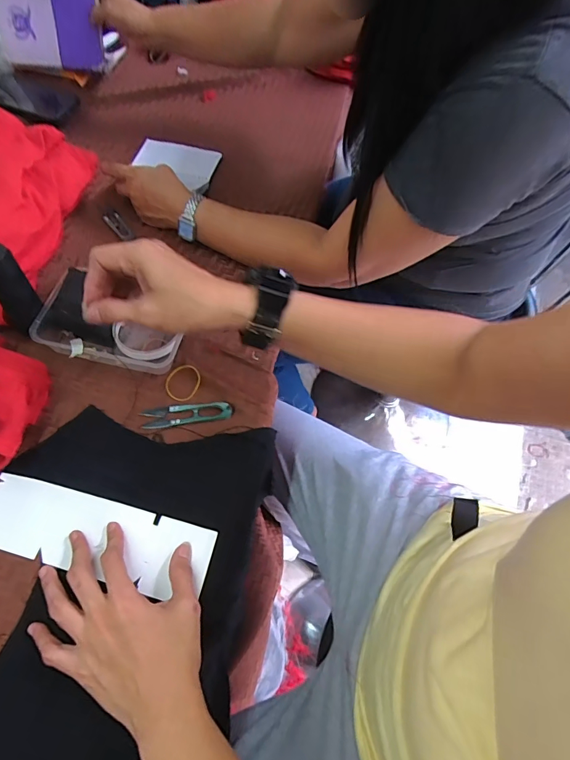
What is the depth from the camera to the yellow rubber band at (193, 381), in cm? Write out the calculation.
Edges: (164, 383), (201, 383)
True size across the view ≈ 4.3 cm
Size in the image = 201 - 164 = 37 px
Focal length ≈ 420 px
Distance = focal length · true size / size in the image = 420 · 4.3 / 37 = 48.8 cm
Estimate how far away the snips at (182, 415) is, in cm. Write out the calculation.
Edges: (142, 425), (233, 410)
True size across the view ≈ 10.4 cm
Size in the image = √((233 - 142)² + (425 - 410)²) = 92 px
Distance = focal length · true size / size in the image = 420 · 10.4 / 92 = 47.5 cm
